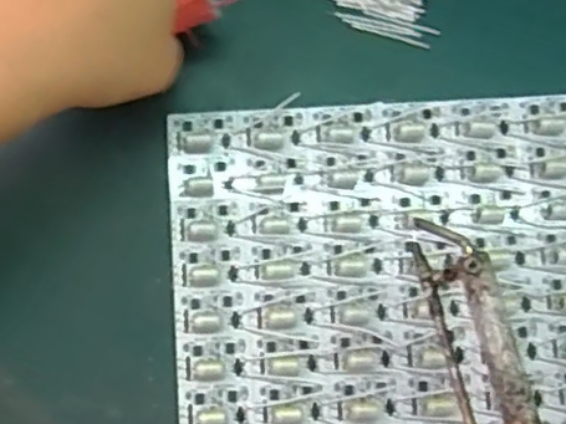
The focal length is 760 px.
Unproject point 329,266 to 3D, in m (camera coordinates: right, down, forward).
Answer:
(0.022, 0.027, 0.362)

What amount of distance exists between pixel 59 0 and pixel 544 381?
10.71 inches

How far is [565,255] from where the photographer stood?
1.227 ft

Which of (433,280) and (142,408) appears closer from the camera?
(433,280)

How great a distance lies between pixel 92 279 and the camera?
36.1 cm

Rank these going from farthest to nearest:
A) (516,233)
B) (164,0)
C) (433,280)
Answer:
(516,233)
(164,0)
(433,280)

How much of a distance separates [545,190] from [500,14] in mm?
98

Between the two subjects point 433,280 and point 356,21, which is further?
point 356,21

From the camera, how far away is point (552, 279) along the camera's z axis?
0.37 meters

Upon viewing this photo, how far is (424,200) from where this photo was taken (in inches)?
14.81

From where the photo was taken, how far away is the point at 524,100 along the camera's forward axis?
397 mm

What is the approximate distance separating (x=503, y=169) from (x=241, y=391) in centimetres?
16.8

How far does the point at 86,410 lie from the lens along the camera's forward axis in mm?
340

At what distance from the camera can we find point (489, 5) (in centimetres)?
41.3

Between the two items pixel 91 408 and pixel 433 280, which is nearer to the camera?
pixel 433 280

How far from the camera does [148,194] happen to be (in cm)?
37.7

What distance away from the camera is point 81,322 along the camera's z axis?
353mm

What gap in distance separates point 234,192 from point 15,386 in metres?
0.14

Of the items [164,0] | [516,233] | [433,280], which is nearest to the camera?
[433,280]

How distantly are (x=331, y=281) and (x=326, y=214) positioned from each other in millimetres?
33

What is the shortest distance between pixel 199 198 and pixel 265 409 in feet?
0.35

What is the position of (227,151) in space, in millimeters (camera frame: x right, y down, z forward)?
(-28, -29, 376)

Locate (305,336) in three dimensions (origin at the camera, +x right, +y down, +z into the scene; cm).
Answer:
(1.0, 5.9, 35.4)
